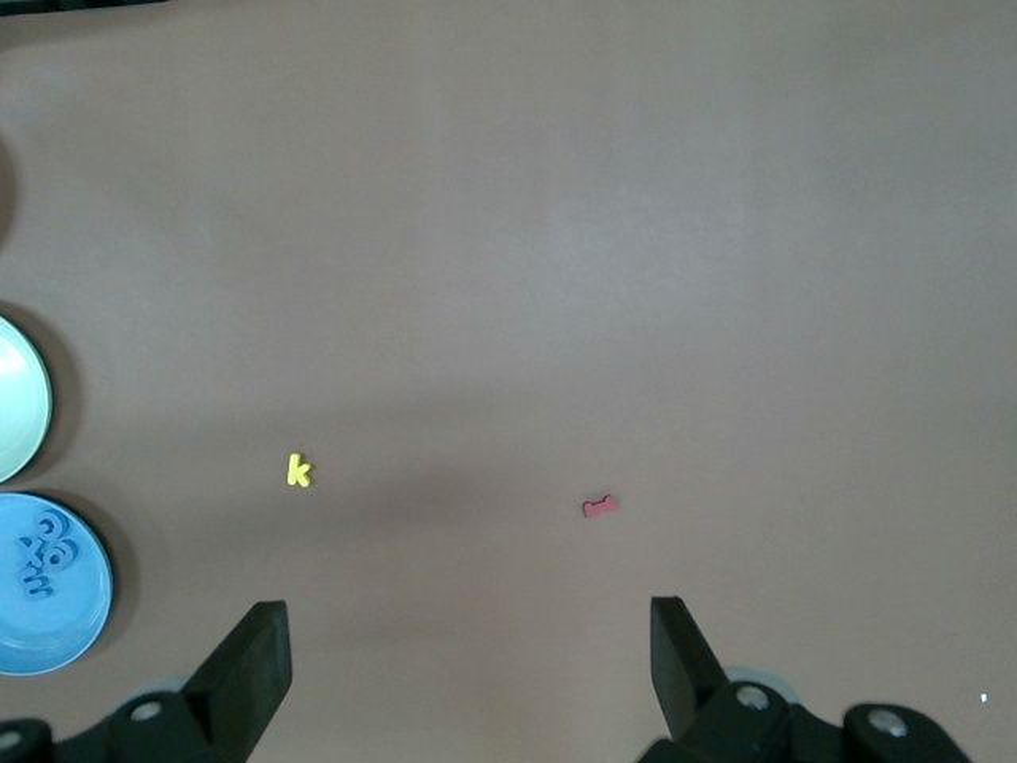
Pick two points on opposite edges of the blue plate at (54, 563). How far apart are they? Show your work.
True size ≈ 17.4 cm
Opposite edges: (56, 504), (56, 668)
Size in pixels = 668 - 504 = 164 px
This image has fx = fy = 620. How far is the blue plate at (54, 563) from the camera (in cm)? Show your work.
Distance = focal length · true size / size in pixels = 620 · 17.4 / 164 = 65.8 cm
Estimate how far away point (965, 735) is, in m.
0.672
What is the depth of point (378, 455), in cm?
64.6
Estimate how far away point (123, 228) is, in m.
0.625
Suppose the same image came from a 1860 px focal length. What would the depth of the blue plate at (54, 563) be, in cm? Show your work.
Distance = focal length · true size / size in pixels = 1860 · 17.4 / 164 = 197.3 cm
